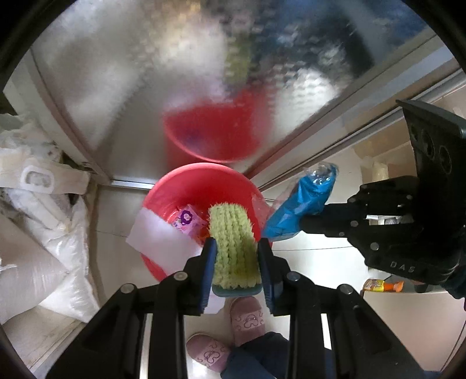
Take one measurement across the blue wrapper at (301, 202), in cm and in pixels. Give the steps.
Physical size ≈ 2.5 cm
Endpoints: (289, 193), (316, 214)
Size in pixels = √((316 − 289)² + (214 − 193)²) = 34 px
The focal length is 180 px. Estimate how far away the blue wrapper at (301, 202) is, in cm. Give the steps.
Depth = focal length × physical size / size in pixels = 180 × 2.5 / 34 = 13.2 cm
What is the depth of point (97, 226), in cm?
34.3
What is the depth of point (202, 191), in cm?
35.6
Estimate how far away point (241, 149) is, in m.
0.26
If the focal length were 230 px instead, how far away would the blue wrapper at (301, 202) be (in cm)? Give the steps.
Depth = focal length × physical size / size in pixels = 230 × 2.5 / 34 = 16.9 cm
